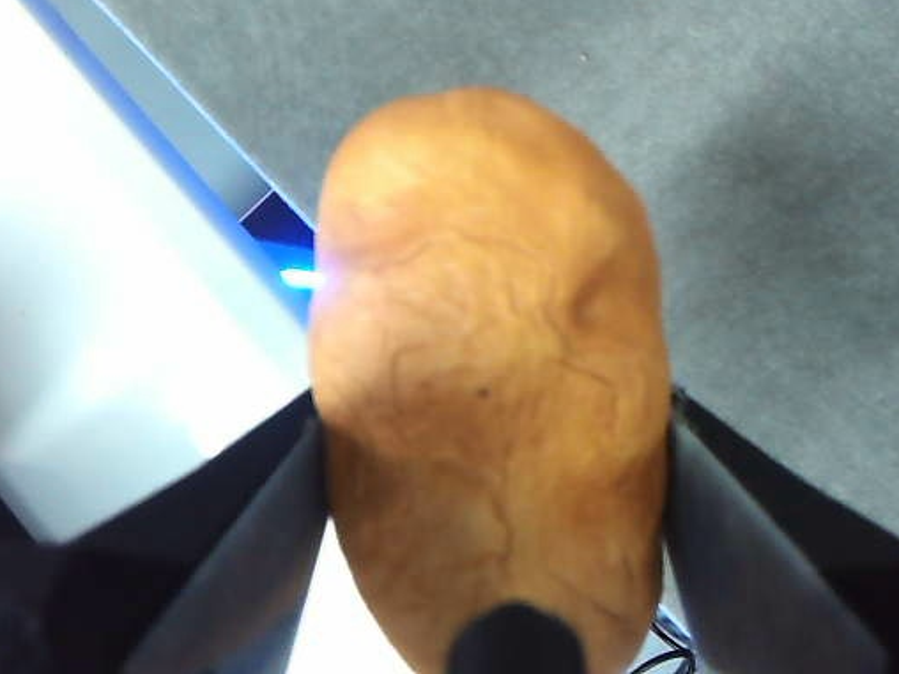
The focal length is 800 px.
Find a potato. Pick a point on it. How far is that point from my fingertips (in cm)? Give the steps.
Where the fingertips would meet: pixel (505, 400), depth: about 13.4 cm
Potato: pixel (489, 375), depth: about 9.9 cm
Forward = object depth - fingertip depth = 9.9 - 13.4 = -3.5 cm
Right of the fingertips: about -0.2 cm
Down from the fingertips: about -1.0 cm
Total distance = sqrt(forward^2 + right^2 + down^2) = sqrt((-3.5)^2 + (-0.2)^2 + (-1.0)^2) = 3.6 cm
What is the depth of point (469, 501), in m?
0.100
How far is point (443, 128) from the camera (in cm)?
10.6
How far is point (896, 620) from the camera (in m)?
0.068
